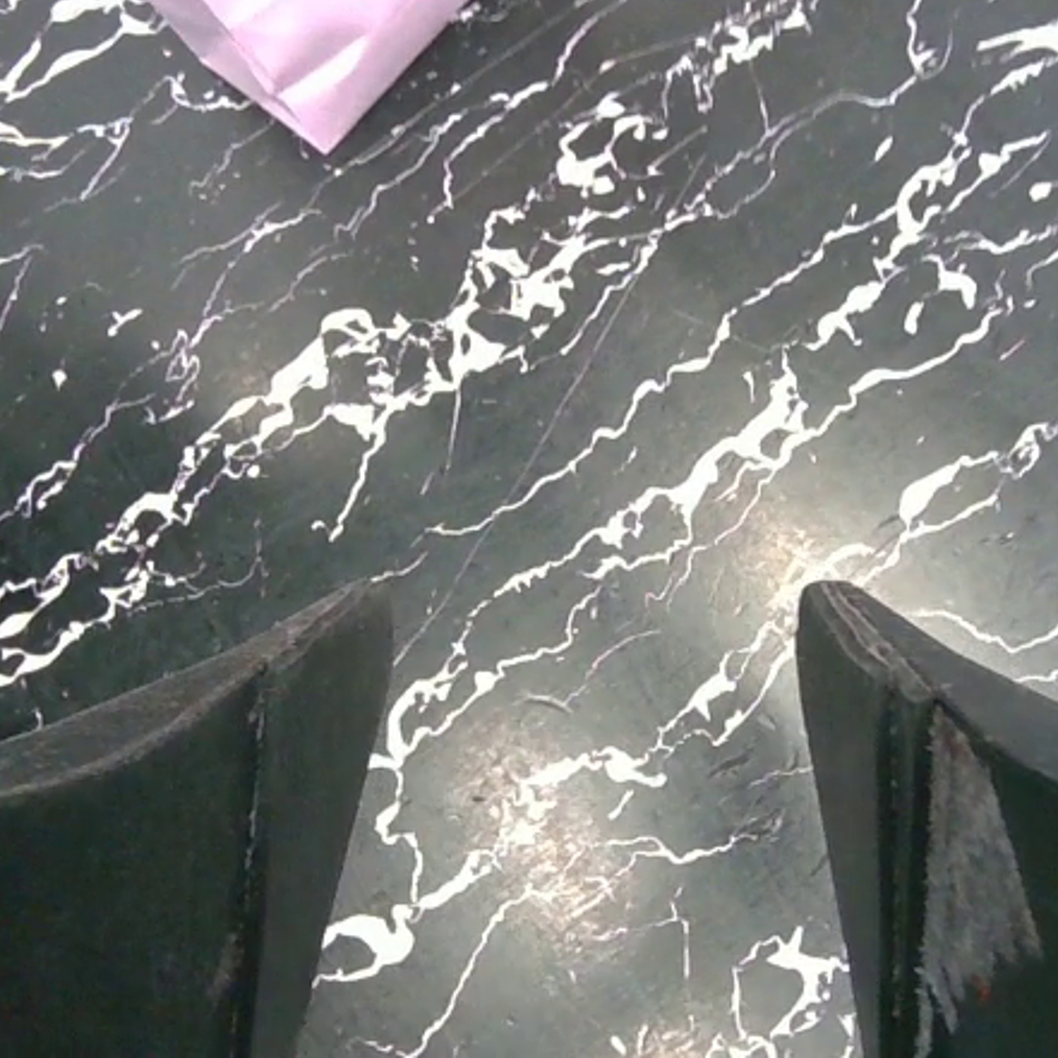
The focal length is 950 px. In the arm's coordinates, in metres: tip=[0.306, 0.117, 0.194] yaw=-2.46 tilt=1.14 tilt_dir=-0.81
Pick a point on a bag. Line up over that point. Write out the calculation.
Bag: pixel (305, 3)
Where the gripper would land: (690, 673)
Offset right in the picture ≈ -0.124 m
Offset up in the picture ≈ 0.224 m
Picture right, in the arm's axes = (cos(yaw), sin(yaw)) = (cos(-2.46), sin(-2.46)) = (-0.777, -0.630)
Picture up, in the arm's axes = (-sin(yaw), cos(yaw)) = (0.630, -0.777)
Move = offset right × picture right + offset up × picture up = -0.124 × (-0.777, -0.630) + 0.224 × (0.630, -0.777) = (0.237, -0.096) m
Goal = tip + move = (0.306, 0.117) + (0.237, -0.096) = (0.543, 0.021) m
Length of the move = √(0.237² + (-0.096)²) = 0.256 m
Lined up to begin with (within 0.02 m)? 0.256 ≥ 0.02, so no
